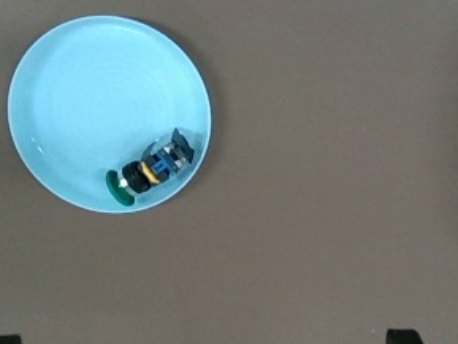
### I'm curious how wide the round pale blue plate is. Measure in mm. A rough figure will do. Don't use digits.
One hundred eighty-six millimetres

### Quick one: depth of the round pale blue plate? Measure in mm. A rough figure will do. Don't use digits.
Five hundred sixty-four millimetres

